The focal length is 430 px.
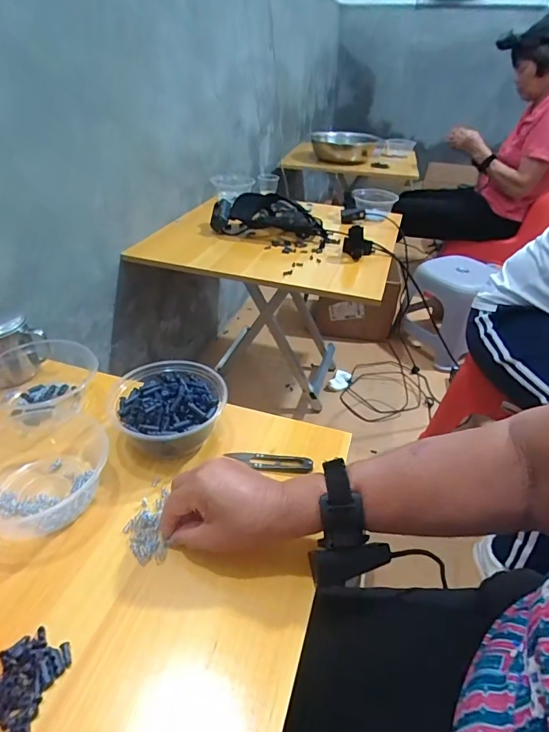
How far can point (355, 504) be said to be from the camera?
0.359m

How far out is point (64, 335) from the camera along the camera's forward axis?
2.649 feet

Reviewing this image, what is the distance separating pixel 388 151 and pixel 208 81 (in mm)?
815

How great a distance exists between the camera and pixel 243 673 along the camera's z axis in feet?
1.099

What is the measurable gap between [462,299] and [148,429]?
1.171 metres

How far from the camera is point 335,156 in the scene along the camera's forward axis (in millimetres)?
1483

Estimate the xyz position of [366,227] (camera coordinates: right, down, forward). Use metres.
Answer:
(0.237, -0.355, 1.097)

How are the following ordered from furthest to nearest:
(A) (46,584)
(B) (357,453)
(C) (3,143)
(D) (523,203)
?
(D) (523,203), (B) (357,453), (C) (3,143), (A) (46,584)

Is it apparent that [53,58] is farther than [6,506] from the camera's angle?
Yes

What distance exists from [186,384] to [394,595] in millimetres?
319

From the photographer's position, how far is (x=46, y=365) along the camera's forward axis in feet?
1.967

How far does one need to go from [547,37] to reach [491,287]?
2.451 ft

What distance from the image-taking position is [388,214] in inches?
44.37

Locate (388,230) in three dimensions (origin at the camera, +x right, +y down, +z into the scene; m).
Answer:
(0.295, -0.351, 1.110)

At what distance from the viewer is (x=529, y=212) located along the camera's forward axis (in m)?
1.443

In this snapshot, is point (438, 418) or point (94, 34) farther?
point (438, 418)

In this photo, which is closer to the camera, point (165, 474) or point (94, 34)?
point (165, 474)

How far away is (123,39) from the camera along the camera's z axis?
0.803m

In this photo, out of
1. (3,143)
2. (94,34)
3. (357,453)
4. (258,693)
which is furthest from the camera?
(357,453)

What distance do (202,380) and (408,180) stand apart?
5.066 feet

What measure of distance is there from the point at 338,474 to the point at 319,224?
802 millimetres

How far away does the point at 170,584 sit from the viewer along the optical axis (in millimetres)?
381

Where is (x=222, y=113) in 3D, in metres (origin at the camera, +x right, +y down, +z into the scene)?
(-0.142, -0.695, 1.178)
